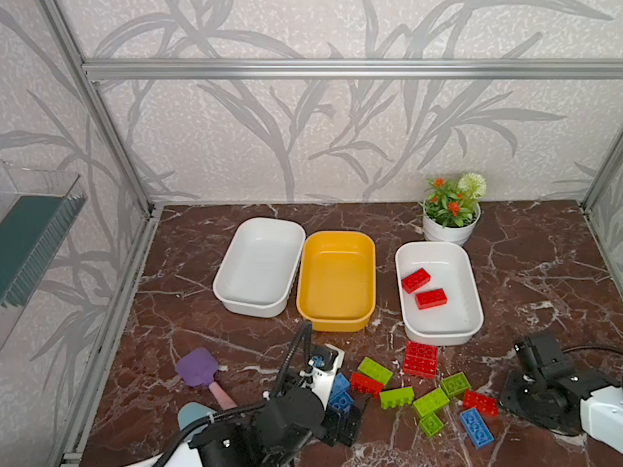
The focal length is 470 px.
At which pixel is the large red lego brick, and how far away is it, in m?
(419, 360), 0.942 m
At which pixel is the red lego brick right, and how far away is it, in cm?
(411, 283), 103.9 cm
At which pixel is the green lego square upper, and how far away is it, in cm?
(456, 384), 90.1 cm
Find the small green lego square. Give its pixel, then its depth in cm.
(431, 424), 85.1 cm
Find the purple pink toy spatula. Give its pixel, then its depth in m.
(196, 367), 0.940 m
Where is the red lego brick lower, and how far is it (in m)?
(471, 399), 0.879 m
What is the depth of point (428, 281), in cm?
106.4
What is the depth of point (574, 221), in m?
1.200
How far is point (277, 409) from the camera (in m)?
0.567
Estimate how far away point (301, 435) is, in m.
0.575
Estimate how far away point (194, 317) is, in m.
1.019
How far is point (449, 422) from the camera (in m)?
0.873
